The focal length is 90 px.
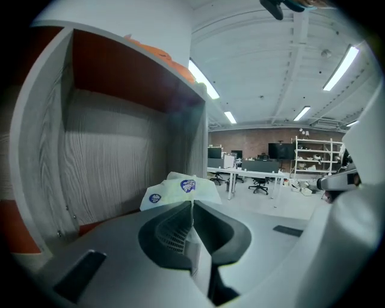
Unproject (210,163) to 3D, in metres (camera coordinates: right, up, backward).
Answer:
(0.507, -0.289, -2.654)

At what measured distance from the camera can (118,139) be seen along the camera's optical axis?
0.524 feet

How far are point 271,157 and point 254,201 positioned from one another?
3.245m

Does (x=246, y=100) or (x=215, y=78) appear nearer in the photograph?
(x=215, y=78)

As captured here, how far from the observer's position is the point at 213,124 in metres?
4.890

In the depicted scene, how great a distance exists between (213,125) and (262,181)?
372.1 centimetres

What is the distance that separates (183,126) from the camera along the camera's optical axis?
9.01 inches

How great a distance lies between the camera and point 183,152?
0.231m

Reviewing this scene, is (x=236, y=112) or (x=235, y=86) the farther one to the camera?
(x=236, y=112)

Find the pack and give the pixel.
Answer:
(180,188)

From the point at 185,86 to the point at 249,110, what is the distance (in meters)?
4.236

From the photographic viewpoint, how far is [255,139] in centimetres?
442.0

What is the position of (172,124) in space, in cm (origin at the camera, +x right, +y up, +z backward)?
(-5.8, 8.7, -25.2)

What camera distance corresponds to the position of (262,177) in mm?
1683

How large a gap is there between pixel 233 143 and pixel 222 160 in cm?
304.9

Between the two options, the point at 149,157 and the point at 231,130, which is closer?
the point at 149,157

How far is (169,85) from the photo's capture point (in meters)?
0.136

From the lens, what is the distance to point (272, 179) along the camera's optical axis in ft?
11.050
